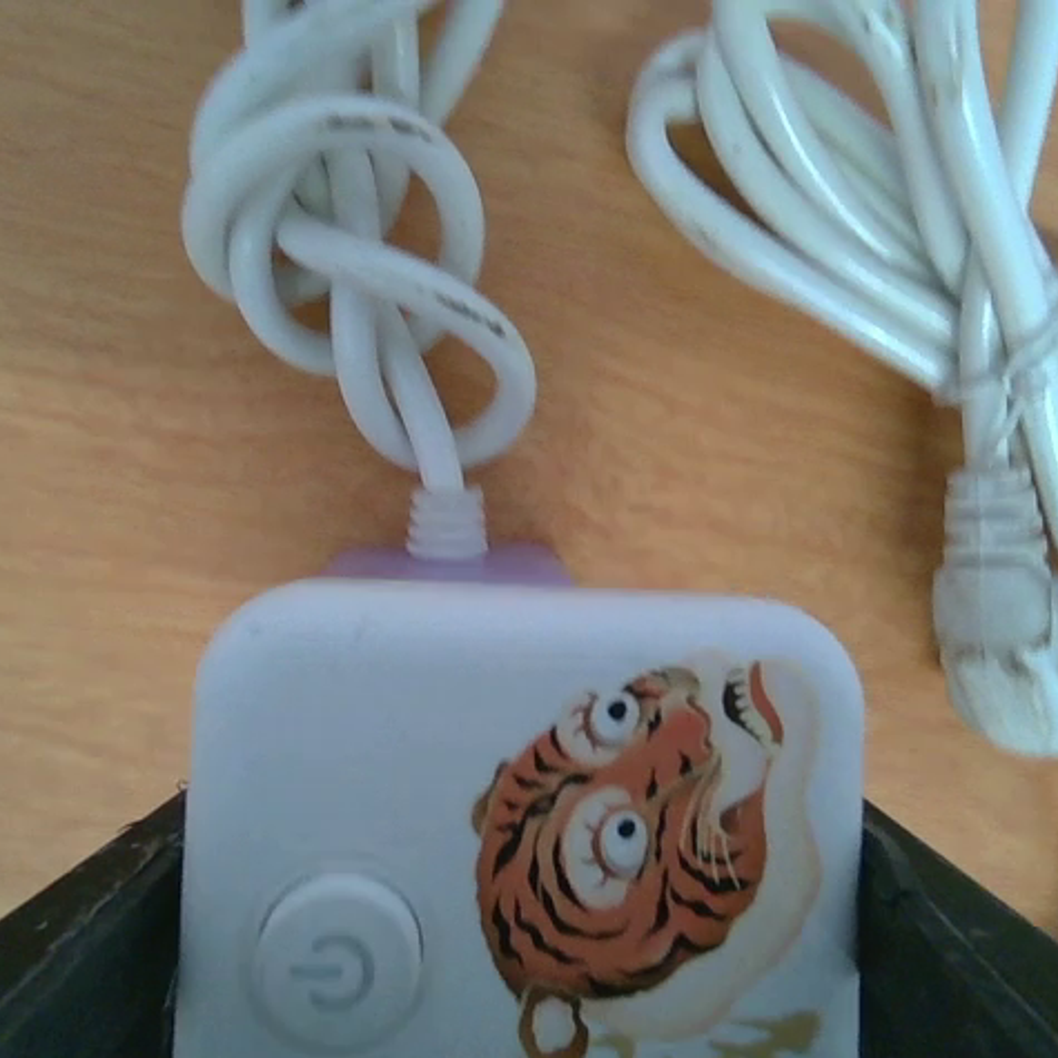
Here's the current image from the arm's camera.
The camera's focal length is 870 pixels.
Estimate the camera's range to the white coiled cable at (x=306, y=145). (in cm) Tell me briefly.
12.4 centimetres or so.
